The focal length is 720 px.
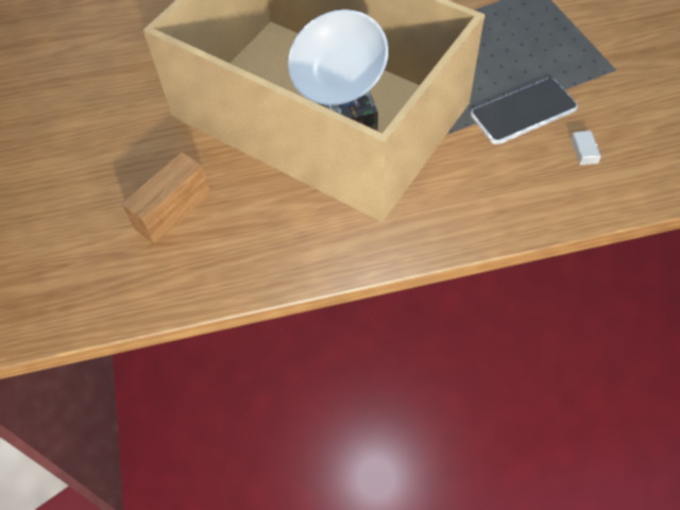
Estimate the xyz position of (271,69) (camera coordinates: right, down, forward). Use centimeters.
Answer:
(-11.0, -29.9, 115.9)

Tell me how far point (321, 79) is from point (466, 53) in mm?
203

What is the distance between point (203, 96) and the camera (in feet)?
3.333

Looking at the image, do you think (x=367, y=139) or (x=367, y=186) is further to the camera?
(x=367, y=186)

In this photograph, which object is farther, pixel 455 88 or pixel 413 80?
pixel 413 80

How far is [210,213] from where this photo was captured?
1.019 metres

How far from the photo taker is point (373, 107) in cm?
98.8

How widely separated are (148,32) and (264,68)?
9.23 inches

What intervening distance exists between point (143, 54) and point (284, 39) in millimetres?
233

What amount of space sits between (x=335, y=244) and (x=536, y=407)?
0.863m

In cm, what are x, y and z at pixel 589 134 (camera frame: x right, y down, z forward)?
(36.3, -17.6, 104.9)

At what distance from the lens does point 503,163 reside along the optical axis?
104.9 centimetres

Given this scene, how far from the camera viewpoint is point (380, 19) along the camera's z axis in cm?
106.9

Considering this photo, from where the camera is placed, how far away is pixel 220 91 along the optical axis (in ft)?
3.220

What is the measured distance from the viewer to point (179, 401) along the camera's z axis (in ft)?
5.458

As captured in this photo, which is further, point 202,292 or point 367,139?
point 202,292

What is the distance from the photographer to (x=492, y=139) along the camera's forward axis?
1.063 m

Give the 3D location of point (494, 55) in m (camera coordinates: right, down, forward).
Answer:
(0.250, -0.322, 1.163)

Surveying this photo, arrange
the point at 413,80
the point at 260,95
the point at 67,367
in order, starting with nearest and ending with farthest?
1. the point at 260,95
2. the point at 413,80
3. the point at 67,367

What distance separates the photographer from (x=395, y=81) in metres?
1.137

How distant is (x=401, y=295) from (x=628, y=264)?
581 mm

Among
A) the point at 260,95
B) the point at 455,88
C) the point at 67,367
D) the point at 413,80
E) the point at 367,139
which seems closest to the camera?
the point at 367,139

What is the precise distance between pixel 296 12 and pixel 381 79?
17.8cm
